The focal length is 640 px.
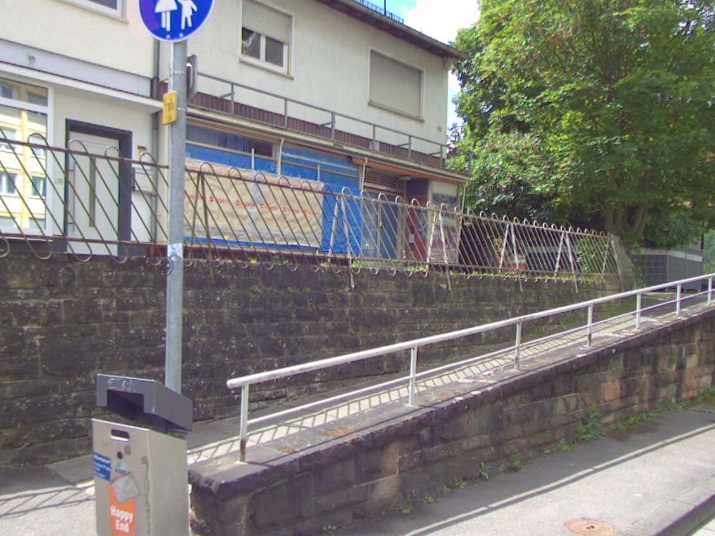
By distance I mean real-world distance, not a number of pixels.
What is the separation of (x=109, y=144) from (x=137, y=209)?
21.0ft

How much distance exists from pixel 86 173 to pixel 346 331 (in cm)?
806

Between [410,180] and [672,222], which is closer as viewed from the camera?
[410,180]

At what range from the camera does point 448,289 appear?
9.16 m

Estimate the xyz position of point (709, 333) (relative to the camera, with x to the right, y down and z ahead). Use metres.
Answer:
(4.81, 0.89, 9.72)

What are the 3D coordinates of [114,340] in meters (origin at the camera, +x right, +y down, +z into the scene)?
(-2.09, 0.59, 5.26)

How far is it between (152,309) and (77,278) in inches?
30.2

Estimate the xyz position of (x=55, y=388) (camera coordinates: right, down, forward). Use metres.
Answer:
(-2.39, 0.92, 4.78)

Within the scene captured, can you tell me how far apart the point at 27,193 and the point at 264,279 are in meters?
2.62

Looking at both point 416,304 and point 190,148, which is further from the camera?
point 416,304

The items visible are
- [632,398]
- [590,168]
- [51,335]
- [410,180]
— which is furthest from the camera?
[410,180]

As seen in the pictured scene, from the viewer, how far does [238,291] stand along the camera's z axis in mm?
6335

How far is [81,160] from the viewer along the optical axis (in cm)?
1102

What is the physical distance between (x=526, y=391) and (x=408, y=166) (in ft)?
40.3

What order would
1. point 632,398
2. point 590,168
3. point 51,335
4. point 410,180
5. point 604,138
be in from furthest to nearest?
1. point 410,180
2. point 604,138
3. point 590,168
4. point 632,398
5. point 51,335

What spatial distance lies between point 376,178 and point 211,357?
489 inches

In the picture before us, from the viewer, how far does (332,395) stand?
21.9ft

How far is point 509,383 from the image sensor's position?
521cm

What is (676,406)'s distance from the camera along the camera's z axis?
843 centimetres

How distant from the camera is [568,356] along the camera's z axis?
6.15m

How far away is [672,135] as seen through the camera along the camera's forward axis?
13.1m

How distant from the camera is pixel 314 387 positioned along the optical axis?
693cm

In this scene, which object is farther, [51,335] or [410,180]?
[410,180]
